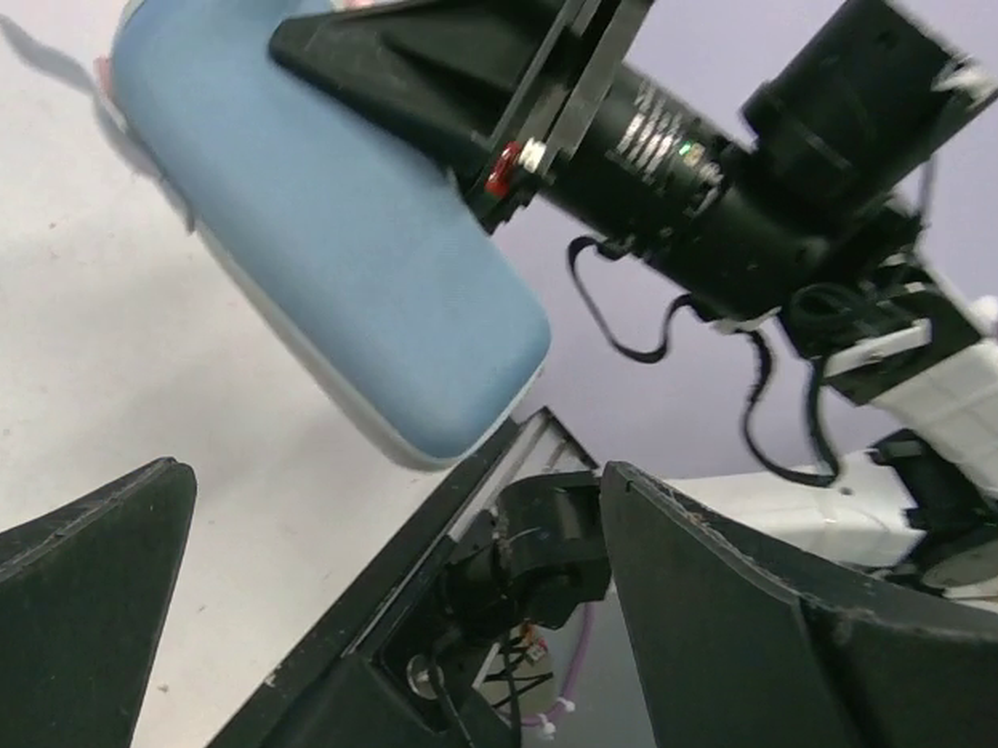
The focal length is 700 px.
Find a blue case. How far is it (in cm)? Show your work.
Location: (346, 239)
Edges: (235, 276), (413, 151)
Size in the image = √((413 − 235)² + (276 − 151)²) = 218 px
Actual size ≈ 7.1 cm
Depth = focal length × actual size ÷ size in the image = 700 × 7.1 ÷ 218 = 22.8 cm
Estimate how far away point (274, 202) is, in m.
0.21
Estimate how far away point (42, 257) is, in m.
0.48
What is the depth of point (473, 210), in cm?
24.3
